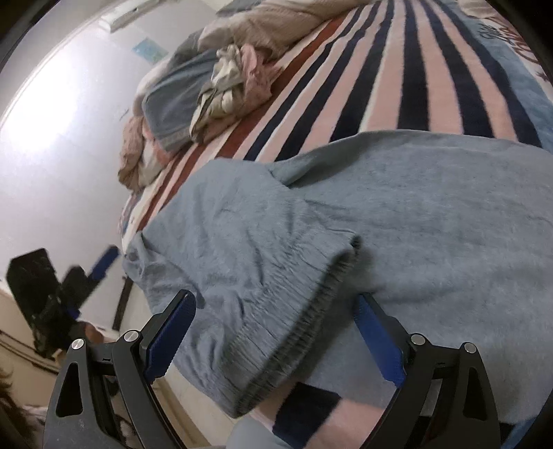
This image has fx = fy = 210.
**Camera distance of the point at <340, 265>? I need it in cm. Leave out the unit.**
10.6

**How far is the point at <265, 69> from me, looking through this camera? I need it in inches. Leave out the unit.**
15.5

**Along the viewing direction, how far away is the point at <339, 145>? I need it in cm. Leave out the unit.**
15.1

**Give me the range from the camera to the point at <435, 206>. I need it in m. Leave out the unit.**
0.102

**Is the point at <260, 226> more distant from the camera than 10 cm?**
Yep

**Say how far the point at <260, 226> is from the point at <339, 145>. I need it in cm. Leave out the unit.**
8.9

